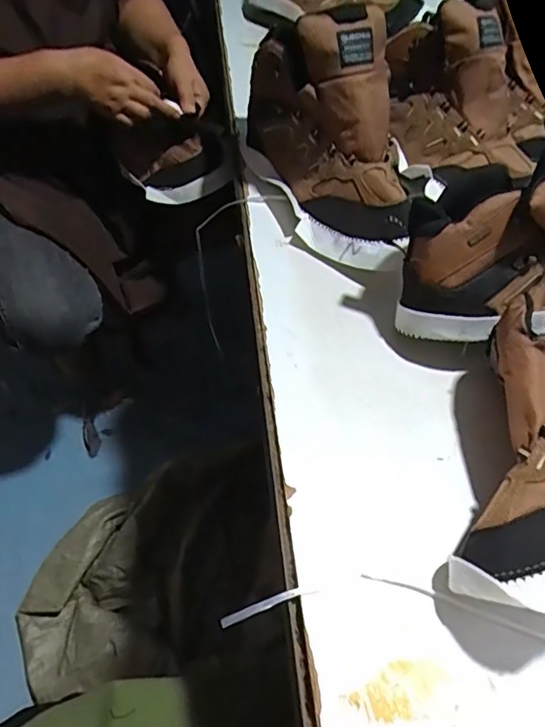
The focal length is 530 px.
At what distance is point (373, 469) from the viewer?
0.42 meters

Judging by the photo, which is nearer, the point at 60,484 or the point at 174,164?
the point at 174,164

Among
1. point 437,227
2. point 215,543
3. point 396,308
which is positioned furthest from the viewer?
point 215,543

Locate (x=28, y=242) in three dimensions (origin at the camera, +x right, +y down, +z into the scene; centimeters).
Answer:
(-38.3, -19.0, 81.9)

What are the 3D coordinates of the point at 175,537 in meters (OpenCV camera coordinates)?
(-0.187, 0.333, 1.012)

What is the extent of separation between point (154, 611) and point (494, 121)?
35.96 inches

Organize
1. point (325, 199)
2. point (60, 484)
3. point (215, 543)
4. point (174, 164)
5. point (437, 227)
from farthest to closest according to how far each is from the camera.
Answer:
point (60, 484) > point (215, 543) > point (174, 164) > point (325, 199) > point (437, 227)

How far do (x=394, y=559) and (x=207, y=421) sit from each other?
0.88 metres

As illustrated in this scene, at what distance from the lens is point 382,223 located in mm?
517

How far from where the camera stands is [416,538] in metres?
0.39

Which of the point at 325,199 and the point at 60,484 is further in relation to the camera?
the point at 60,484

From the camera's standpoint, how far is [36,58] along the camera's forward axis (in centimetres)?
69.6

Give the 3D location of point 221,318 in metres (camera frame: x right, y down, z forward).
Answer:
(-0.116, -0.103, 1.210)

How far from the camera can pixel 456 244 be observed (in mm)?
435

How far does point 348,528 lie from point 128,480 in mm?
935

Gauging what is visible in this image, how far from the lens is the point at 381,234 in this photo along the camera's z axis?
1.683 ft

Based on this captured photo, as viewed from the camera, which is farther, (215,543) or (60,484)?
(60,484)

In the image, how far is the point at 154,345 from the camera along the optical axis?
1328 millimetres

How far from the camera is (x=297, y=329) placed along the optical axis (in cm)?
49.7

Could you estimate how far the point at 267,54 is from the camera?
529 millimetres

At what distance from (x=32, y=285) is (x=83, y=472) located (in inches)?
21.18

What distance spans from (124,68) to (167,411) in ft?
2.39

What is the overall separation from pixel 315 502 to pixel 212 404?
33.45 inches
